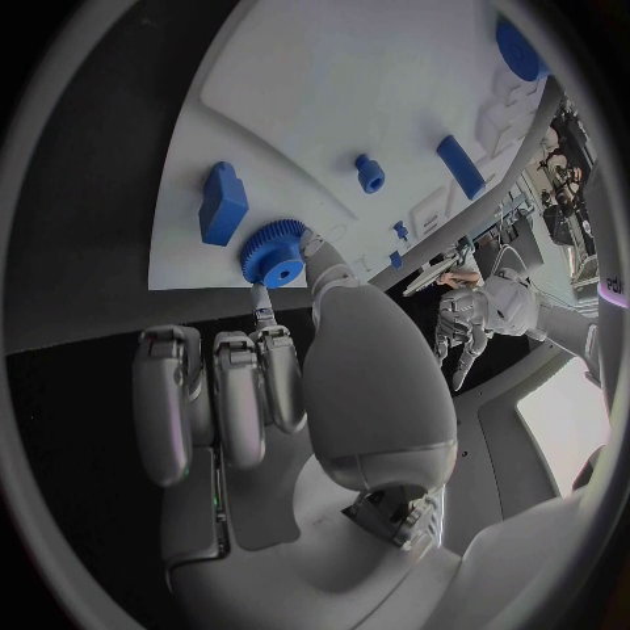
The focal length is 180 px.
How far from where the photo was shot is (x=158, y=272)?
92 millimetres

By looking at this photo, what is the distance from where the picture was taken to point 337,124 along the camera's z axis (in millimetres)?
61

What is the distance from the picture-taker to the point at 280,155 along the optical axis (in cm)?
7.3

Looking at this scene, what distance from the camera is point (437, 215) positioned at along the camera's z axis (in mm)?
206

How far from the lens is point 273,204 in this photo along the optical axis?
0.328ft

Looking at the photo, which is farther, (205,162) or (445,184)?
(445,184)

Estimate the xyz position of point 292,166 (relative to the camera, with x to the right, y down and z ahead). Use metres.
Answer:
(-0.010, -0.064, 0.081)

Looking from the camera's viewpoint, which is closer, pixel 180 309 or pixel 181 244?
pixel 181 244

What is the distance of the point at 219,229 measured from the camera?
6.4 cm

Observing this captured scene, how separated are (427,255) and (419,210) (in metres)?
0.398

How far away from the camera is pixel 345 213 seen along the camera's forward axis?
139 mm

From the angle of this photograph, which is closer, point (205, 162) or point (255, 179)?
point (205, 162)

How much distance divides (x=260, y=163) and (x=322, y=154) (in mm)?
30

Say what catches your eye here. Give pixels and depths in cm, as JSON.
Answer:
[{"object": "blue block", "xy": [221, 202], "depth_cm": 5.5}, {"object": "gear", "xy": [273, 253], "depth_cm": 12.1}]

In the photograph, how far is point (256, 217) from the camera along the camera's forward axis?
0.103 metres

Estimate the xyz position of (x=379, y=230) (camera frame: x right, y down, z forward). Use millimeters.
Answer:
(85, -83, 195)

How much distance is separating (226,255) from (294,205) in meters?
0.057

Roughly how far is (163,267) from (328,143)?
0.378 feet
